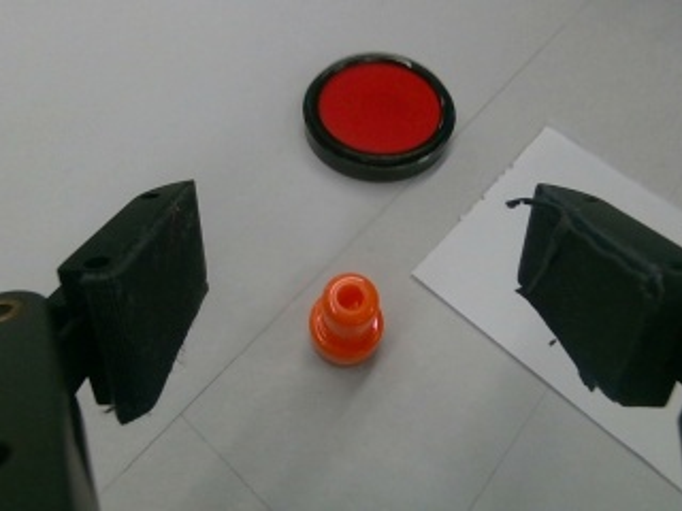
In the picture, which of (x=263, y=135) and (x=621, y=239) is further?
(x=263, y=135)

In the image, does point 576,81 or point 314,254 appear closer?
point 314,254

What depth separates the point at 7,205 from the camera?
0.192 m

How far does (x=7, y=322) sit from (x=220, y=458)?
0.102 metres

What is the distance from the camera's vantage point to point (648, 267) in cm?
7.6

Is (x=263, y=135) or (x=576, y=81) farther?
(x=576, y=81)

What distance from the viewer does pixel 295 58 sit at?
238mm

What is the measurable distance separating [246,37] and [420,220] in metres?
0.140

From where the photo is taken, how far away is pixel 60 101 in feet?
0.718

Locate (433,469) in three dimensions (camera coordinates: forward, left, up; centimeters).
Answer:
(15.3, -3.1, -7.1)

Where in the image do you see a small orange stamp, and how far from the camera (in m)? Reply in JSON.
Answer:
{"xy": [346, 318], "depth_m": 0.140}

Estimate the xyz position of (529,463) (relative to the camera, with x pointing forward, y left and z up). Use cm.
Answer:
(15.5, -6.3, -7.0)

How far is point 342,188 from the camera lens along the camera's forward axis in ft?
0.665

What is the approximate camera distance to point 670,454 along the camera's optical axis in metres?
0.158

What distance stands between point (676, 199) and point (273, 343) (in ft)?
0.614

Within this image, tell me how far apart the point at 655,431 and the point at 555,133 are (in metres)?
0.134

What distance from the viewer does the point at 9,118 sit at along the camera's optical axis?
21.3cm

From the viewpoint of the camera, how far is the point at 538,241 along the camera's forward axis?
0.347 feet
